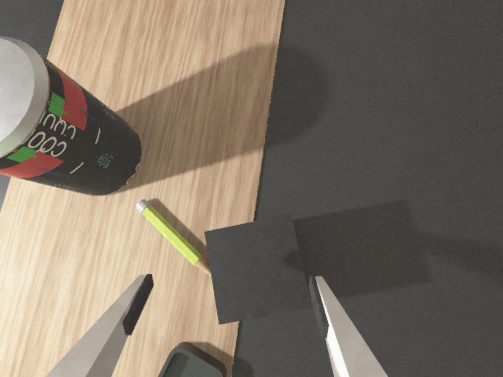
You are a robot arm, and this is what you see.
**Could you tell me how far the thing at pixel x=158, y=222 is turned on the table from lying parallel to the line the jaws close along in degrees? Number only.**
42

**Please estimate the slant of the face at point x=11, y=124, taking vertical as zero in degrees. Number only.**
89

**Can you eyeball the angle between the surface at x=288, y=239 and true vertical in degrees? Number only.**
90

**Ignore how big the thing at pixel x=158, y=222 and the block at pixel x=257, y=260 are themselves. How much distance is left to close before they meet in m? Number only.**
0.009

